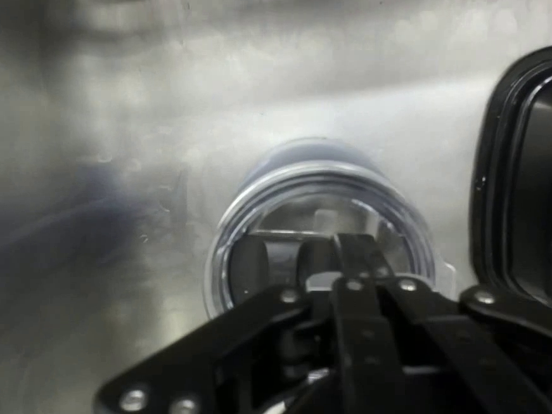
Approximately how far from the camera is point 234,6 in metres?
0.258

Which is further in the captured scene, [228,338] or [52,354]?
[52,354]

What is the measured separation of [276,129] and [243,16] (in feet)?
0.211

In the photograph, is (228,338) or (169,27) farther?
(169,27)

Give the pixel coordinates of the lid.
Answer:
[282,257]

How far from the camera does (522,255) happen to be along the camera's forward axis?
257mm

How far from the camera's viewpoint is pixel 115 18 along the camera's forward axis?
0.263 metres

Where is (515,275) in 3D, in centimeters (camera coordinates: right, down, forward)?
(13.7, 3.9, 26.6)

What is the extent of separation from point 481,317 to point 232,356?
0.062 m

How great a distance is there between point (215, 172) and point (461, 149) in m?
0.145

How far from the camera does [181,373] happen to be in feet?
0.299

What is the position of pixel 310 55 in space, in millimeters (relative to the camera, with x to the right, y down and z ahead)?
(20, -85, 262)

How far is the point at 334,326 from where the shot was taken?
0.106m

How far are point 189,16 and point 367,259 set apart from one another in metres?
0.185

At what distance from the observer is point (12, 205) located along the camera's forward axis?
0.681ft

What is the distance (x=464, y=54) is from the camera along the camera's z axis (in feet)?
0.841

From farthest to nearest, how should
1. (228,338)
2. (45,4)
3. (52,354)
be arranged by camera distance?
(45,4), (52,354), (228,338)

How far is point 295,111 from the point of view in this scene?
0.271m
